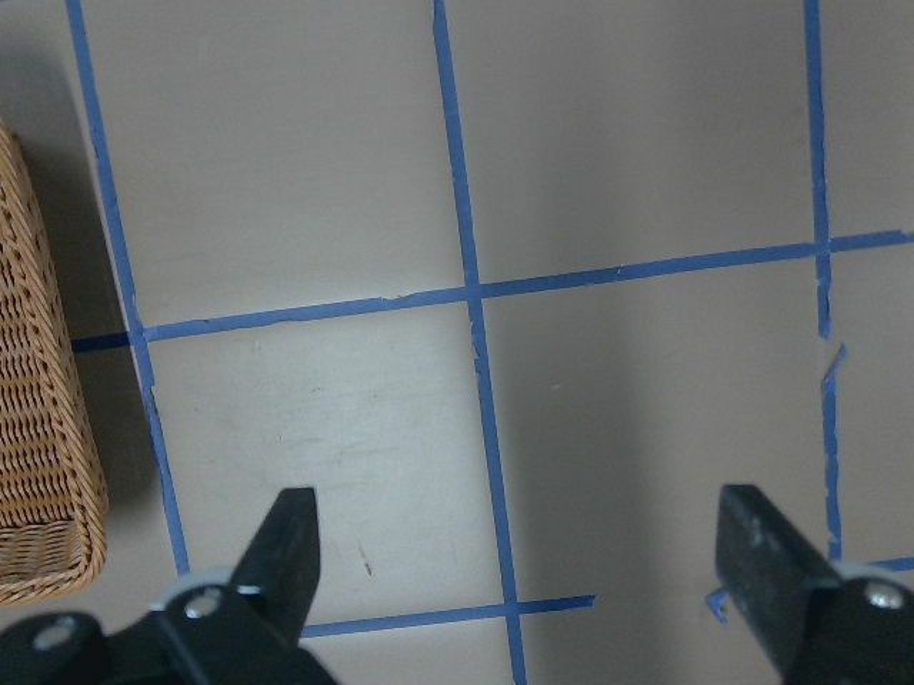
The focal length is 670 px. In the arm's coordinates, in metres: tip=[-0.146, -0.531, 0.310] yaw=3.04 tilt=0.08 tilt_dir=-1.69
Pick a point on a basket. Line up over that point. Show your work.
Basket: pixel (52, 481)
Going straight down, the gripper lands at: (495, 341)
Error right in the picture ≈ -0.310 m
Error up in the picture ≈ -0.093 m
Picture right, in the arm's axes = (cos(yaw), sin(yaw)) = (cos(3.04), sin(3.04)) = (-0.995, 0.101)
Picture up, in the arm's axes = (-sin(yaw), cos(yaw)) = (-0.101, -0.995)
Move = error right × picture right + error up × picture up = -0.310 × (-0.995, 0.101) + (-0.093) × (-0.101, -0.995) = (0.318, 0.061) m
Target = tip + move = (-0.146, -0.531) + (0.318, 0.061) = (0.172, -0.470) m
Length of the move = √(0.318² + 0.061²) = 0.324 m
Already lined up (within 0.02 m)? 0.324 ≥ 0.02, so no
